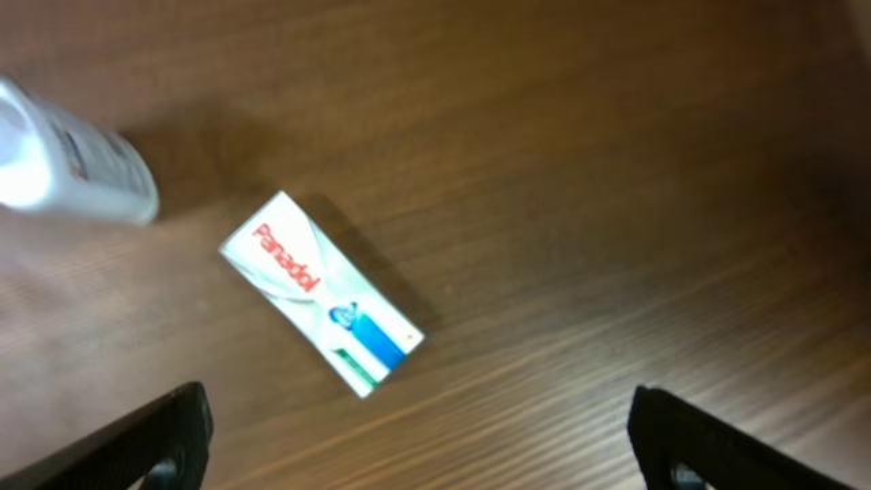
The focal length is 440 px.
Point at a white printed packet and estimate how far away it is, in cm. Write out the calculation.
Location: (279, 249)
Edges: (249, 220), (394, 368)
Apparent span = √((394 - 249)² + (368 - 220)²) = 207 px
Real span ≈ 11.9 cm
Distance = focal length × real span / apparent span = 440 × 11.9 / 207 = 25.3 cm
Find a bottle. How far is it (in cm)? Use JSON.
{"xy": [74, 170], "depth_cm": 19.2}
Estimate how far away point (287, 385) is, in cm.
27.5
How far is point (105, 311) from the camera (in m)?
0.262
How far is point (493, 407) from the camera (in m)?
0.293
